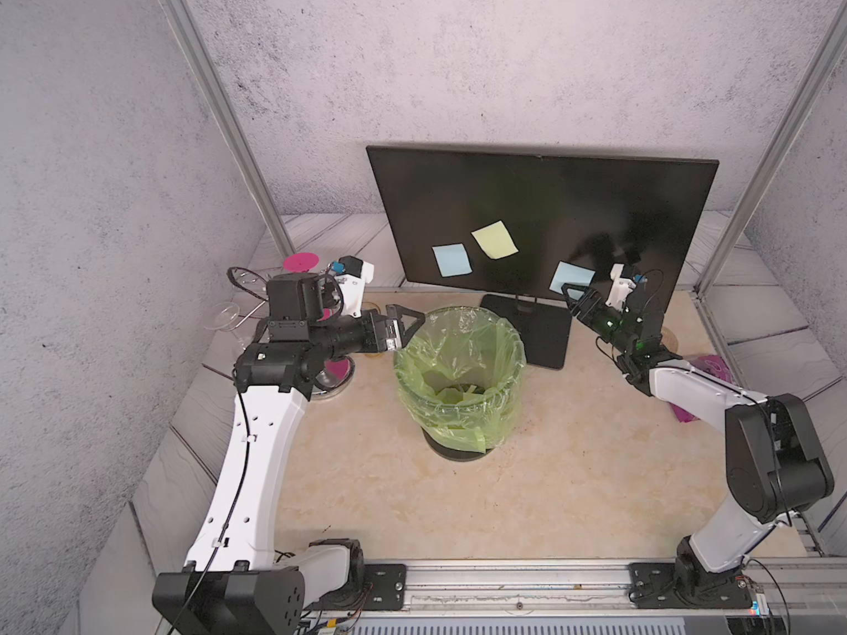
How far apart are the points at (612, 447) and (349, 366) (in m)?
0.65
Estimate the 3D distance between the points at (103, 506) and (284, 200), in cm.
72.0
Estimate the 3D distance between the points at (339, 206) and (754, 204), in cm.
103.0
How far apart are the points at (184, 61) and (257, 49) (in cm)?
13.1
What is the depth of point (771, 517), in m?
0.48
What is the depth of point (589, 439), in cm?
93.8
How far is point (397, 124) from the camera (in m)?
0.91
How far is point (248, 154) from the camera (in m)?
0.93
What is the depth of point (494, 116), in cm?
90.0
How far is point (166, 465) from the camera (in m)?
0.71
